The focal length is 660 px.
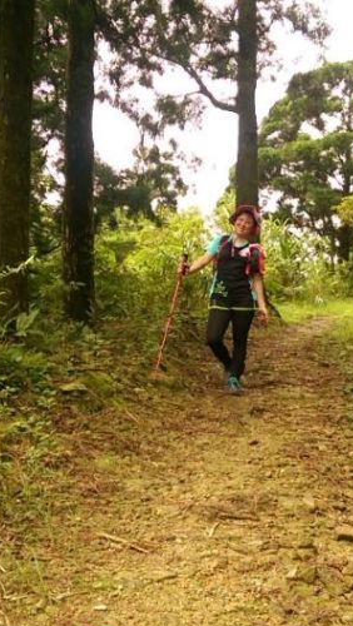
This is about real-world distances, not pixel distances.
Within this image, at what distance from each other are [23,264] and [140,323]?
2.50 meters

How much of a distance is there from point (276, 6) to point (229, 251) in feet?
27.8

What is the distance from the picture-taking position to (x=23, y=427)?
4.25 m

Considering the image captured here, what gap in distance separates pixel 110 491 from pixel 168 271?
5.99 metres

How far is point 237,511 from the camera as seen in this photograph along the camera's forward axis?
366 centimetres

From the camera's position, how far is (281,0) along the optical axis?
42.3 ft

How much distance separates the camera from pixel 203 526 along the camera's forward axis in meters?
3.51

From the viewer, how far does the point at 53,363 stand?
5.29 meters

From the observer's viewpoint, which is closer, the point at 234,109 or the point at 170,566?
the point at 170,566

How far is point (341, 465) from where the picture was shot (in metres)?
4.26

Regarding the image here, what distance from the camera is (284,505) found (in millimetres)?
3699

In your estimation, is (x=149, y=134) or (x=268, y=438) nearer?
(x=268, y=438)

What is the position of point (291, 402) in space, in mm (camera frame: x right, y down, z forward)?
(1045, 819, 5901)

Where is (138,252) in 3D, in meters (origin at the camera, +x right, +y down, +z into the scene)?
(-0.59, -0.95, 10.57)

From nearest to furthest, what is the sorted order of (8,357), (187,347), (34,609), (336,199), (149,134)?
(34,609), (8,357), (187,347), (149,134), (336,199)

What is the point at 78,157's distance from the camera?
746 cm

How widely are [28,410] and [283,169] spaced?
20.6 meters

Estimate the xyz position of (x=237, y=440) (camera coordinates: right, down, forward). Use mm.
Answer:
(462, 965, 4926)

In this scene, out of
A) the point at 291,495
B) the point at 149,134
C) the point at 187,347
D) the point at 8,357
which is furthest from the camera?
the point at 149,134

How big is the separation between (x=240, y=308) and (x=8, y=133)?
2.56 meters

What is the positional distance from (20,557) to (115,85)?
7.78 m

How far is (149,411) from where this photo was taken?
17.6ft

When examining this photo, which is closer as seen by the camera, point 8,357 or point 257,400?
point 8,357
